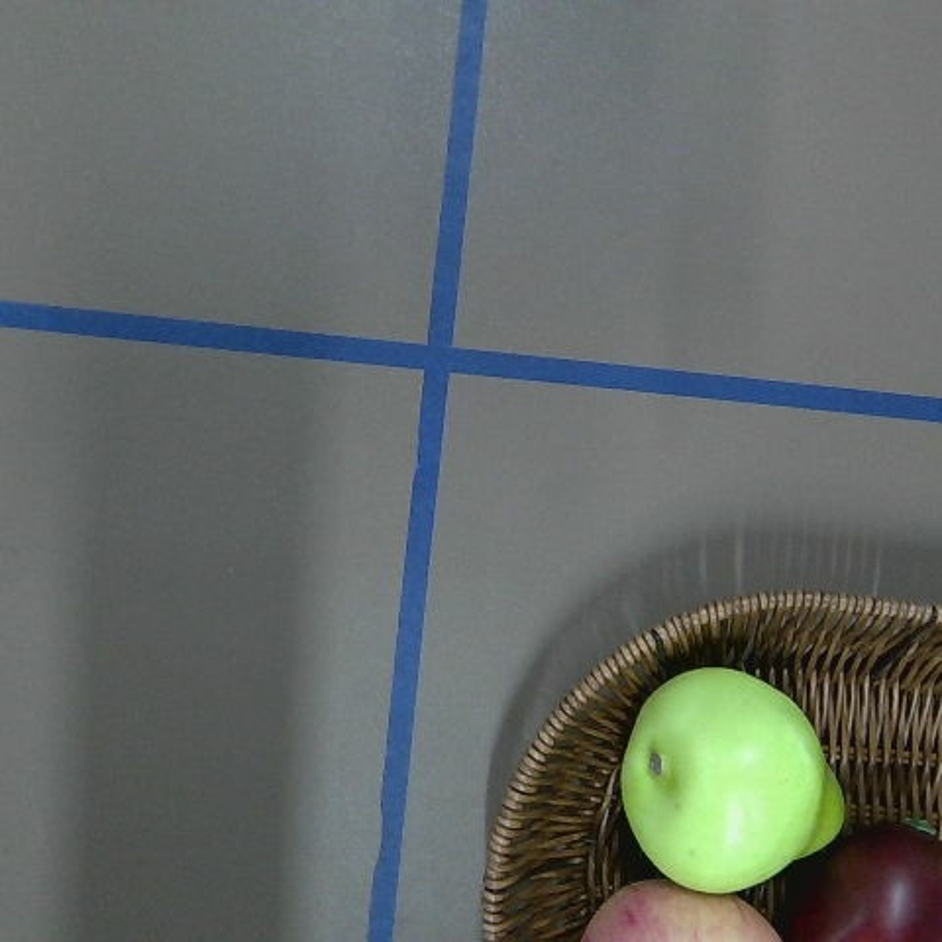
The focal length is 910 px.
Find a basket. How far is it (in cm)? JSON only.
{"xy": [905, 687], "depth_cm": 36.3}
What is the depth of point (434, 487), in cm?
36.2
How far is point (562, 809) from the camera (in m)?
0.346
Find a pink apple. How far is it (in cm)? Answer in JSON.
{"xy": [652, 911], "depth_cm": 30.5}
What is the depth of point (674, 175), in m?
0.365
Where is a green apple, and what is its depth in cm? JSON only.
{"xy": [731, 793], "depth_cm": 30.1}
